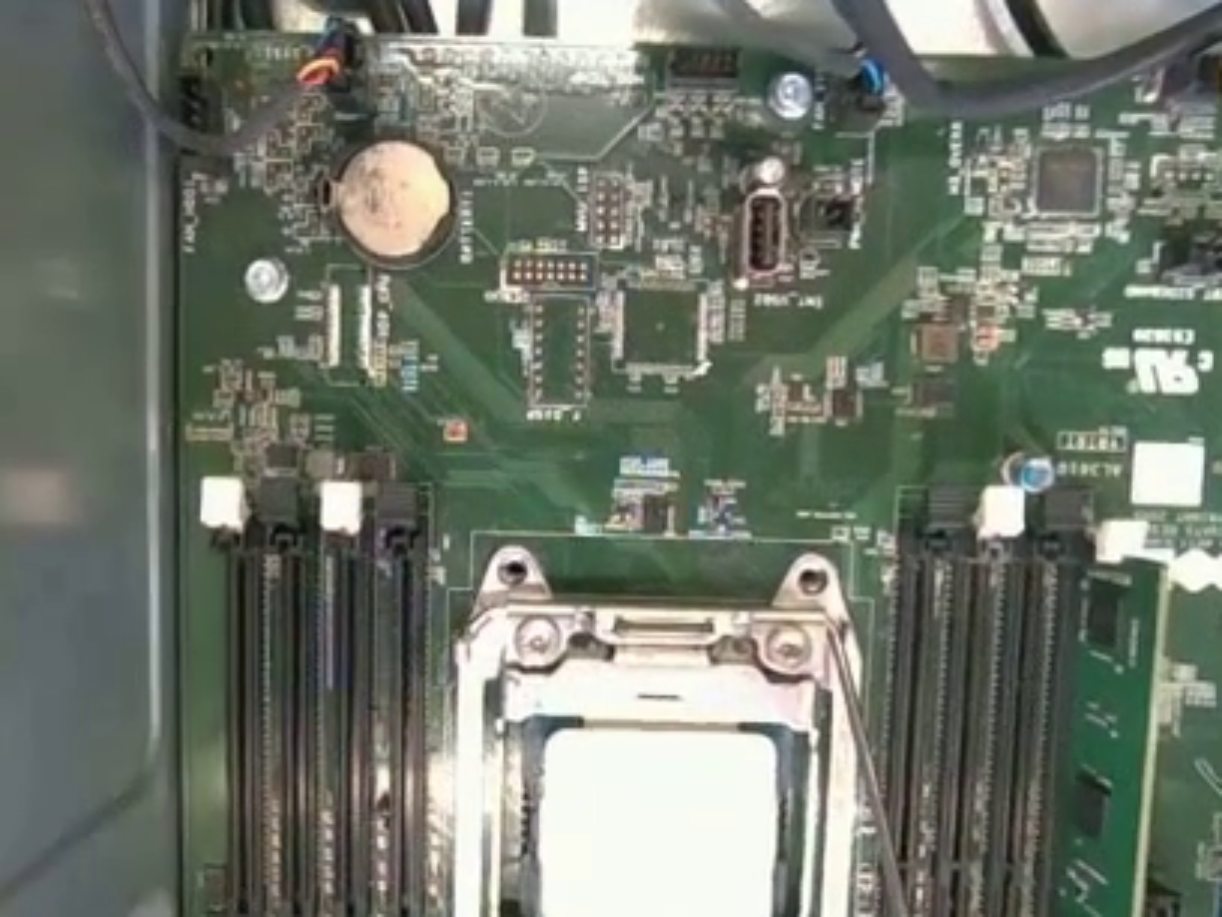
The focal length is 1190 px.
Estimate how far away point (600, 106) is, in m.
0.217
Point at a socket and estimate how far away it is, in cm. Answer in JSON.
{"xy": [501, 723], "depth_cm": 22.4}
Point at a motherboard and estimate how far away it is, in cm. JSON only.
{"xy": [624, 304], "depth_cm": 22.1}
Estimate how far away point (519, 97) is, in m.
0.217
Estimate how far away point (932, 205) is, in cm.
22.0
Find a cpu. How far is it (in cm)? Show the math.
Pixel: (660, 837)
Endpoints: (534, 835), (779, 843)
Size in the image = sqrt((779 - 534)^2 + (843 - 835)^2) = 245 px
True size: about 4.6 cm
Depth = focal length * true size / size in the image = 1190 * 4.6 / 245 = 22.3 cm
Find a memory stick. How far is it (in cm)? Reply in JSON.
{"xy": [1103, 846], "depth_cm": 21.0}
